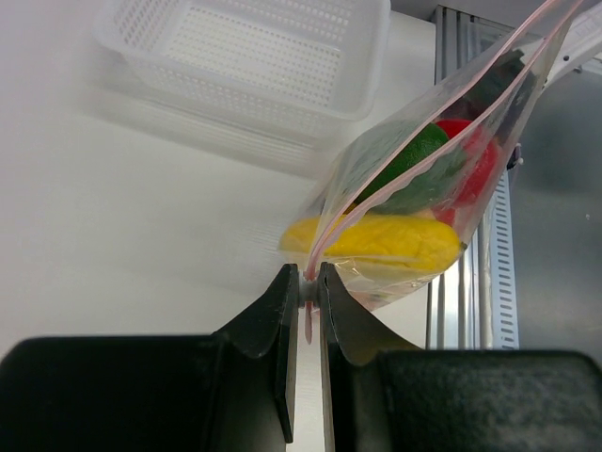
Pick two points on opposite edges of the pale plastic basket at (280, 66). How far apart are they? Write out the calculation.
Real size ≈ 32.2 cm
Opposite edges: (133, 68), (380, 68)
Apparent size = 380 - 133 = 247 px
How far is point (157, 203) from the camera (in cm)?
46.5
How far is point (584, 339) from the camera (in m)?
0.515
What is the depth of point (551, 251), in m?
0.559
